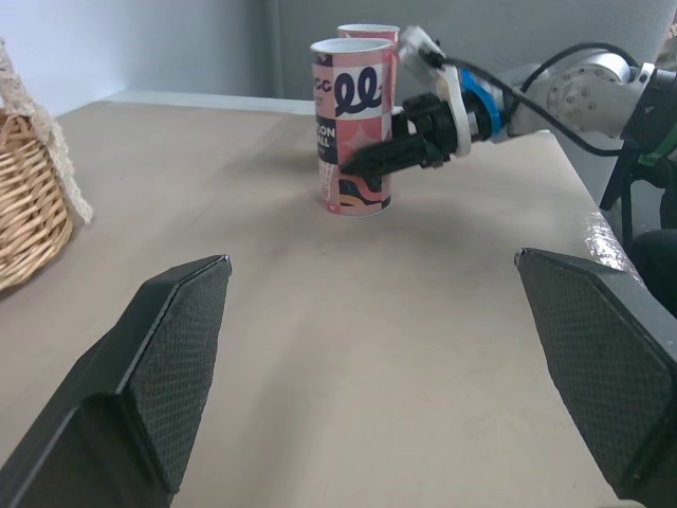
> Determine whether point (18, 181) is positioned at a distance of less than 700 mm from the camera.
Yes
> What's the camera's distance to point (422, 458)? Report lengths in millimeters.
202 mm
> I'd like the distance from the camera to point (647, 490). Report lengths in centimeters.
6.2 cm
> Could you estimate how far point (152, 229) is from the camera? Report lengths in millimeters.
379 mm
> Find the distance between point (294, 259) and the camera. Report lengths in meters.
0.341 m
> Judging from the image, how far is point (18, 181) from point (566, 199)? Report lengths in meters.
0.494 m
